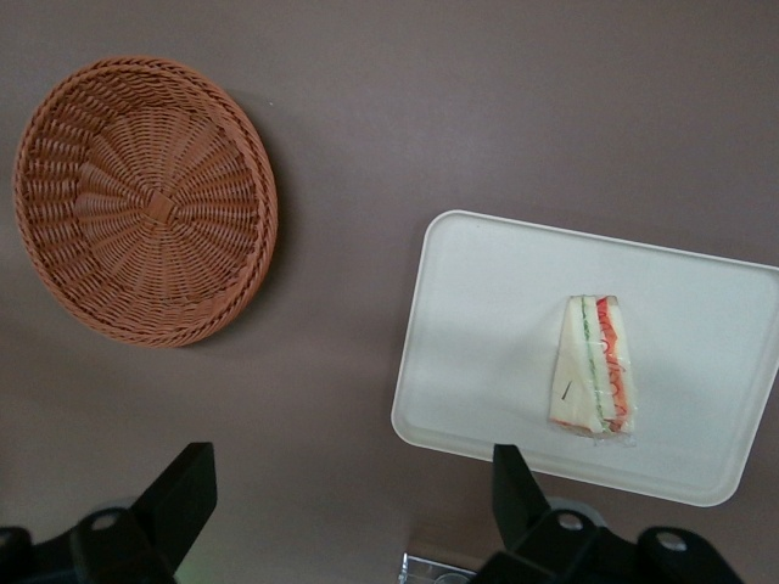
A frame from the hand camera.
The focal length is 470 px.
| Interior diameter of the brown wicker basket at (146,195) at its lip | 27.2 centimeters |
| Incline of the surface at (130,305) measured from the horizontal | 52 degrees |
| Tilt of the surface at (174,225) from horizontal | 5 degrees |
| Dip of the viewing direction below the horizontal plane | 79 degrees |
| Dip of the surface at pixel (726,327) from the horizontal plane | 0 degrees |
